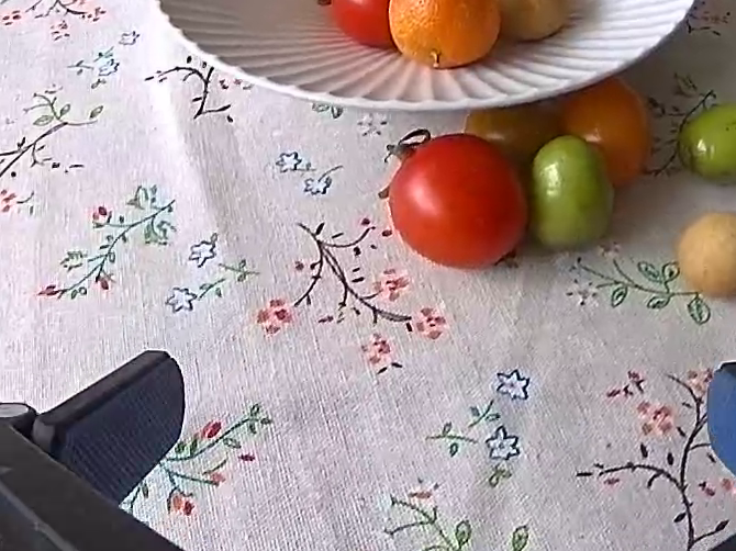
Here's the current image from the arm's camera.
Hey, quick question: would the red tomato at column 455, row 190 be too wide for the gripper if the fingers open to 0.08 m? nope
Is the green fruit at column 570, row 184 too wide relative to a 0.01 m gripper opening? yep
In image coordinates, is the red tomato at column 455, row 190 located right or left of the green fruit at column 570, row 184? left
